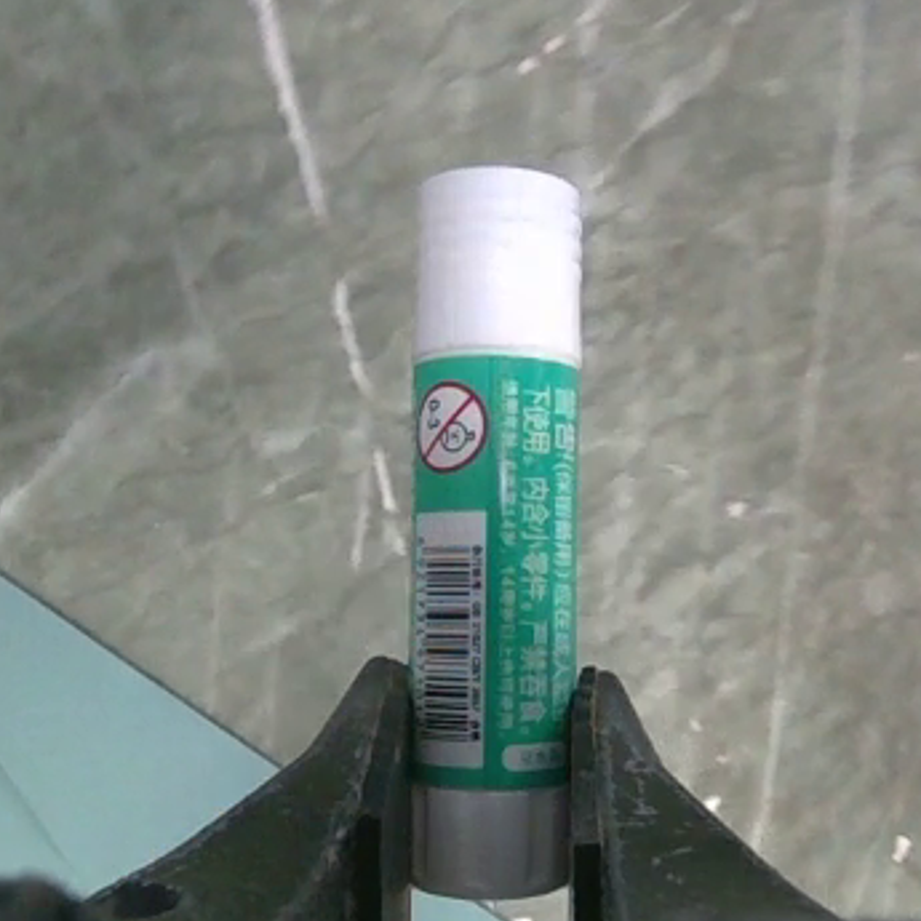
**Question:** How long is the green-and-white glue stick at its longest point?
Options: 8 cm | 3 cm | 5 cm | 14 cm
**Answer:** 8 cm

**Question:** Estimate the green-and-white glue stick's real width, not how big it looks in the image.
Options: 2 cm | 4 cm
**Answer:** 2 cm

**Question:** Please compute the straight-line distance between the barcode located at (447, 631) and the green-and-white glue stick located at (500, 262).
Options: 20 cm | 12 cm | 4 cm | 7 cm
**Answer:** 4 cm

